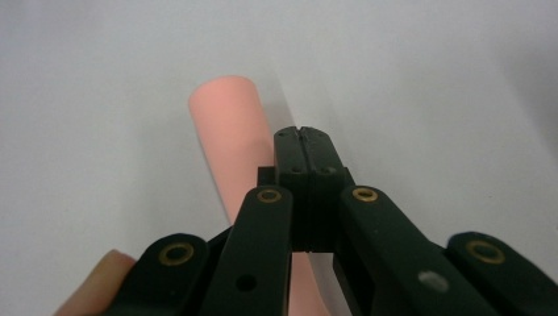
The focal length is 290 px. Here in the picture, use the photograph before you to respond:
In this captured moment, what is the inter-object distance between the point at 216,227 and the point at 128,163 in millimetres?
57

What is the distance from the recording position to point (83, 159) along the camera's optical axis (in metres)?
0.15

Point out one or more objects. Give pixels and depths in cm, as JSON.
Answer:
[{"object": "cylinder", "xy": [227, 138], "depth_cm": 11.2}]

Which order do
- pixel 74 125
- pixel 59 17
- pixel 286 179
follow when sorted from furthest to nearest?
1. pixel 59 17
2. pixel 74 125
3. pixel 286 179

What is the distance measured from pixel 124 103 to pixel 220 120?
0.07m

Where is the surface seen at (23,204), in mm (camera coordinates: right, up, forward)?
(-130, -24, 144)

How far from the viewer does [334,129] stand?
0.442 feet

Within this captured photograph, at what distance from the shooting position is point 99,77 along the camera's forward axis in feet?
0.52

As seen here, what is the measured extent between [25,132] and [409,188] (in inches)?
7.85

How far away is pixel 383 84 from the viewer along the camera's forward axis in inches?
5.41

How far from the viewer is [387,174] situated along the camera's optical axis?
127mm

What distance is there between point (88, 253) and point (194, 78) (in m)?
0.10

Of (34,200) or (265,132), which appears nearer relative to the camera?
(265,132)

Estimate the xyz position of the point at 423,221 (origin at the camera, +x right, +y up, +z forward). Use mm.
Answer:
(61, -27, 120)

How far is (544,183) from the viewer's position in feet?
0.39

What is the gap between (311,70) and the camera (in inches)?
5.67

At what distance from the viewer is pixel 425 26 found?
143 millimetres

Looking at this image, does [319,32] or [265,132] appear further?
[319,32]
